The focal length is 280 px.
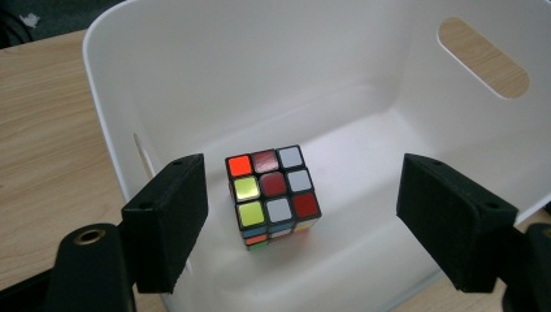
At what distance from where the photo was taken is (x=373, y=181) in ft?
0.87

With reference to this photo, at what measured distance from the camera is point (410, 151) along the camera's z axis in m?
0.28

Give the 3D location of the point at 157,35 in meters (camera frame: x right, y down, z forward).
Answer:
(-0.069, -0.071, 0.165)

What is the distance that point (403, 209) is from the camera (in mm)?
101

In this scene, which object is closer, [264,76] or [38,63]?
[264,76]

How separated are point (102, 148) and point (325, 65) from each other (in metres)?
0.23

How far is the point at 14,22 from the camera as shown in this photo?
122.4 cm

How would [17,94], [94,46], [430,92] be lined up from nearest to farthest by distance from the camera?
[94,46] → [430,92] → [17,94]

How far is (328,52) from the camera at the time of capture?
0.26 m

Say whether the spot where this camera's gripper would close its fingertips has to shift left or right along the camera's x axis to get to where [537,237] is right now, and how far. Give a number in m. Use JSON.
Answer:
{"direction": "right", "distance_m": 0.048}

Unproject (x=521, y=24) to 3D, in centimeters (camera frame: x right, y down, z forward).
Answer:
(16.3, -8.8, 18.6)

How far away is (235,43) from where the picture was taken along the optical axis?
200mm

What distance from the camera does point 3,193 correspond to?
24.1 cm

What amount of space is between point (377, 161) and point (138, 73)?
218 mm

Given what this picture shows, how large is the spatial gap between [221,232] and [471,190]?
195mm

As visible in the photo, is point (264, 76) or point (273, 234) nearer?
point (273, 234)

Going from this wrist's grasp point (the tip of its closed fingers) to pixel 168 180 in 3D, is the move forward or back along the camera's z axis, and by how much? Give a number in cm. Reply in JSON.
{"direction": "back", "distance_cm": 3.3}

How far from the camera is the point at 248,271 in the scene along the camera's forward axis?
0.728 feet

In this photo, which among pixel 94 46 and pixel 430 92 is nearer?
pixel 94 46

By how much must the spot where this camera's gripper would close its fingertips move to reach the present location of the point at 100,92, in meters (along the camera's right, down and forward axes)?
(-0.085, -0.035, 0.007)

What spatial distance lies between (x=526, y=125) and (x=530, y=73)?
0.04 meters

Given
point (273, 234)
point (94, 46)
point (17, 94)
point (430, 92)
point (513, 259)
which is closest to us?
point (513, 259)

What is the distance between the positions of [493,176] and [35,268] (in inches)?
14.62

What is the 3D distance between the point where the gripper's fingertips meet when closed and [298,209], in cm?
8.0

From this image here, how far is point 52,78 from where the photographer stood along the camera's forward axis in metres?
0.30

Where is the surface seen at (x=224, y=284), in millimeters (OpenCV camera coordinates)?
(-40, 99, 218)

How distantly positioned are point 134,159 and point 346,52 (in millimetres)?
217
